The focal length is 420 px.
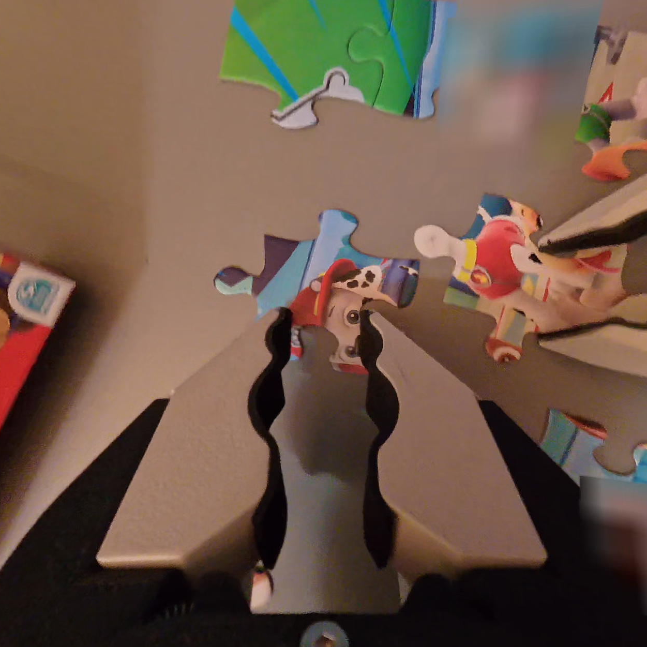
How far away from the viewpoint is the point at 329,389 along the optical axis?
5.97 inches

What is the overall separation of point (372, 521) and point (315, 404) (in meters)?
0.045

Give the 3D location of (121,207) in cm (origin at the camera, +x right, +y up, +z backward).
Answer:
(-7.6, 4.2, -16.4)

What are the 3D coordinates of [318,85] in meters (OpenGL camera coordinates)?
(-0.002, 0.088, -0.167)

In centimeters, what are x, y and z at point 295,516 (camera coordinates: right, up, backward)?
(-1.0, -7.1, -14.5)

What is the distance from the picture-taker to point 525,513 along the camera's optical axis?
0.067 m

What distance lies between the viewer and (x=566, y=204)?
6.23 inches

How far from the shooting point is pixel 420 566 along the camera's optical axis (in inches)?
2.58

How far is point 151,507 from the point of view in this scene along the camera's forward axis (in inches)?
2.72

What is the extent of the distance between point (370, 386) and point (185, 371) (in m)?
0.073

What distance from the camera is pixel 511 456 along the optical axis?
3.09 inches

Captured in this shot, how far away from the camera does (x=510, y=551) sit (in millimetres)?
61

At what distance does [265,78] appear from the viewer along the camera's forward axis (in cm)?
16.9

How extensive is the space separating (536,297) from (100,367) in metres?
0.164

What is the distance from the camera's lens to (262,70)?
0.555 ft
